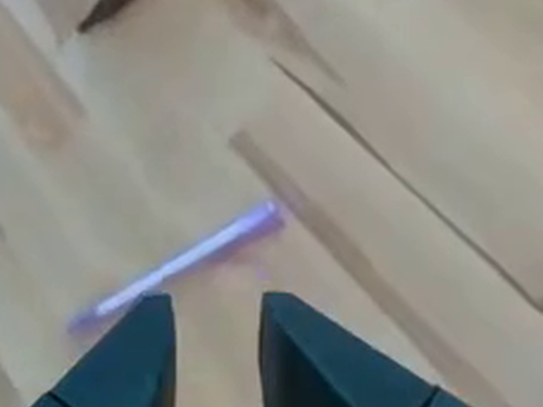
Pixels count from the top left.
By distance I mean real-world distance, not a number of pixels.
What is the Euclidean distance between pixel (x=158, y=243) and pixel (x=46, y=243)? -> 2.9 in
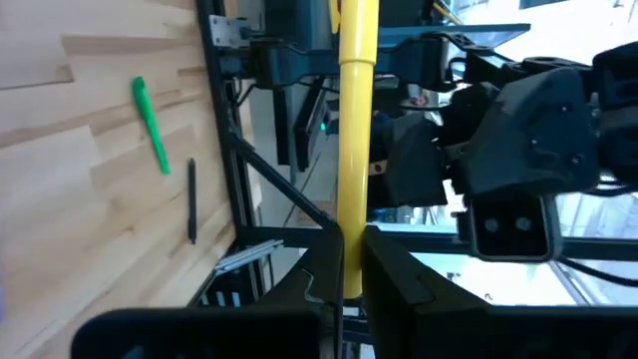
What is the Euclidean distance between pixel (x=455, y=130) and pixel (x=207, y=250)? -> 20.4 in
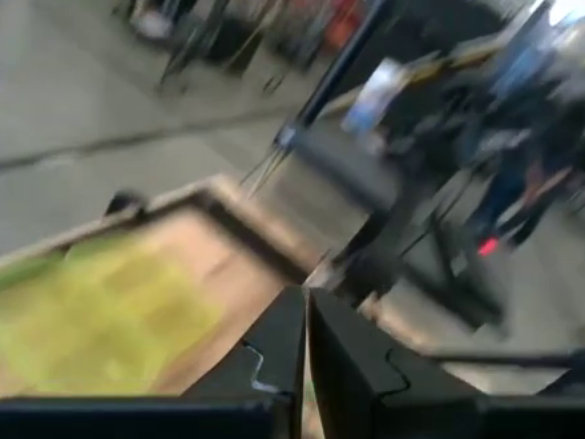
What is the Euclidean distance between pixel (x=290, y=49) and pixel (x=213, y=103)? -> 45.2 in
